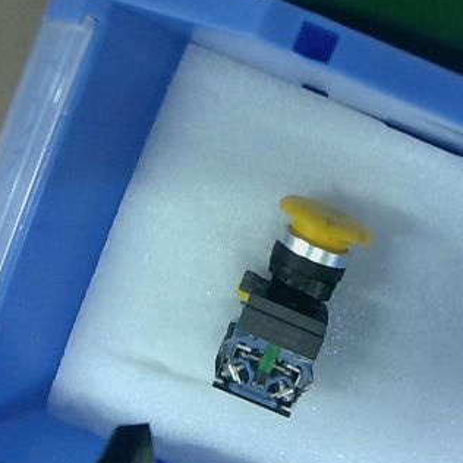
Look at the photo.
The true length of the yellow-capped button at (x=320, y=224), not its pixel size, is three centimetres.
